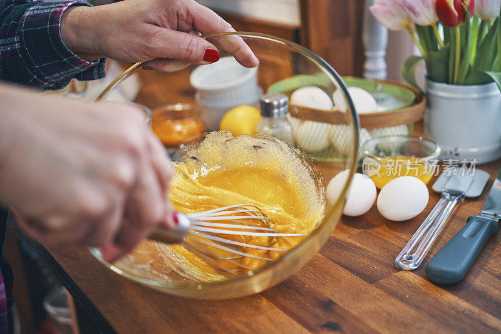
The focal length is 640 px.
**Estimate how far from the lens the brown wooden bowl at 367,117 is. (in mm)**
Roughly 833 millimeters.

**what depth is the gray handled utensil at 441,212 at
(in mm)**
I'd estimate 738 millimeters.

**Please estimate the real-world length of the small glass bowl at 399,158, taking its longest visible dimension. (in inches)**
Around 3.6 inches, longest side.

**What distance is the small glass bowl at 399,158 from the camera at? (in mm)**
824 millimeters, roughly.

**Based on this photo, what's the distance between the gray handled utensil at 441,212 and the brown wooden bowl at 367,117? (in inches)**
I'd say 6.5 inches.

